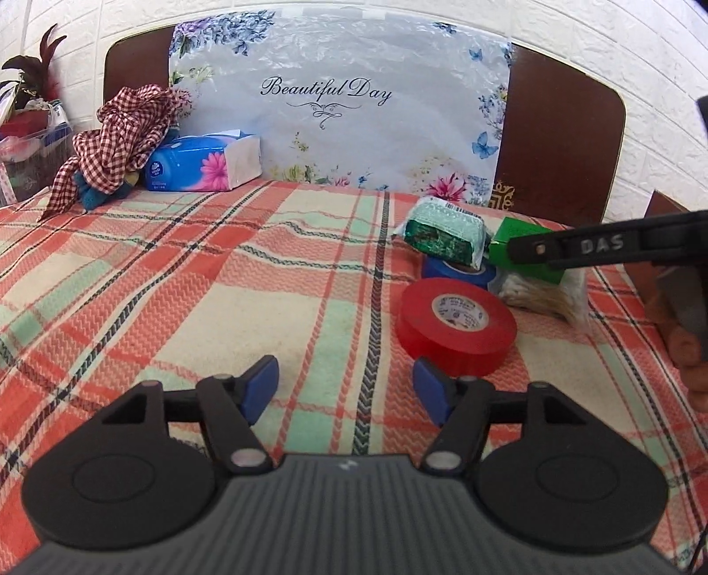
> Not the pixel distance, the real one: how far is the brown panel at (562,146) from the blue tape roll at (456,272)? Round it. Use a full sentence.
The distance separating the brown panel at (562,146) and the blue tape roll at (456,272) is roughly 13 inches.
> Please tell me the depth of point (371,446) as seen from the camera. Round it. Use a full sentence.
In this image, the depth of point (371,446) is roughly 5 inches.
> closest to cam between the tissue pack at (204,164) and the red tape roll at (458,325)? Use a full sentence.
Comparing the tissue pack at (204,164) and the red tape roll at (458,325), the smaller distance from the camera belongs to the red tape roll.
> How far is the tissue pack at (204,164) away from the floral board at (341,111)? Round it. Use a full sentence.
From the tissue pack at (204,164) to the floral board at (341,111) it is 8 inches.
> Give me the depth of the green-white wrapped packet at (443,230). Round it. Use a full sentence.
Looking through the camera, the green-white wrapped packet at (443,230) is about 9 inches away.
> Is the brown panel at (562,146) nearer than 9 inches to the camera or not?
No
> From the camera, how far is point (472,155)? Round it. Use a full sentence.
Looking through the camera, point (472,155) is about 16 inches away.
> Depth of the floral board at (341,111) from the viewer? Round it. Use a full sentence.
Seen from the camera, the floral board at (341,111) lies at a depth of 16 inches.
